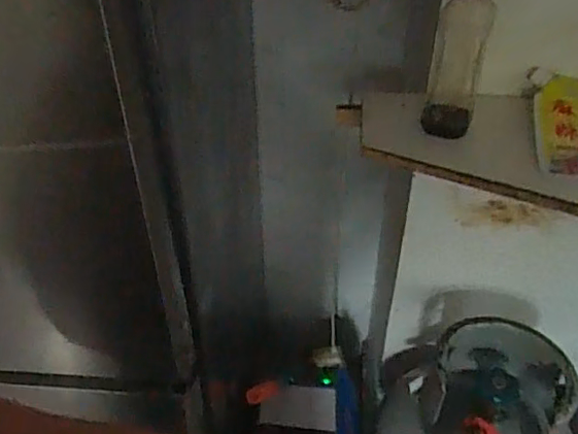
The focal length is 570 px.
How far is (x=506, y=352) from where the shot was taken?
0.86m

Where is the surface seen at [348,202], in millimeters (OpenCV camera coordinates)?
(119, -29, 1207)

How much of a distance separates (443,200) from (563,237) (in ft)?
0.59

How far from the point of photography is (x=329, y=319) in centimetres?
142.9

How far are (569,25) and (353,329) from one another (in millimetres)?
864

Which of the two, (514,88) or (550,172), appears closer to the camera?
(550,172)

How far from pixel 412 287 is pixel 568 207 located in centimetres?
38.5

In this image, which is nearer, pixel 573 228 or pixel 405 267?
pixel 573 228

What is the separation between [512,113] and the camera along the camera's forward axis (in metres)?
0.71

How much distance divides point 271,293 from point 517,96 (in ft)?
2.63

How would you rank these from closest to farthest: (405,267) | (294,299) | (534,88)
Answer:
(534,88)
(405,267)
(294,299)

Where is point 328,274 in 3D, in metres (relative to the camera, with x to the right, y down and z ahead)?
(0.086, 0.135, 1.355)

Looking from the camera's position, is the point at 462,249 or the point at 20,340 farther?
the point at 462,249

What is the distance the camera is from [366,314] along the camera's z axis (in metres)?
1.39

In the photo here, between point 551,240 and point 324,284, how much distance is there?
57.8cm

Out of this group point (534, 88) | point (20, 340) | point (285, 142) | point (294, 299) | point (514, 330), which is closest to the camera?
point (20, 340)

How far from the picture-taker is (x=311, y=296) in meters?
1.40

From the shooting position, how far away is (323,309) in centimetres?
141.5

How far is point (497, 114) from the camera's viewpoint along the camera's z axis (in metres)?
0.71

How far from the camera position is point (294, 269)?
53.32 inches

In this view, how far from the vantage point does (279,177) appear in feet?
3.78

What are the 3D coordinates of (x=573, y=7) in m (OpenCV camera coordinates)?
(0.323, -0.241, 0.707)

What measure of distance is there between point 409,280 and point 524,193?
1.220 feet
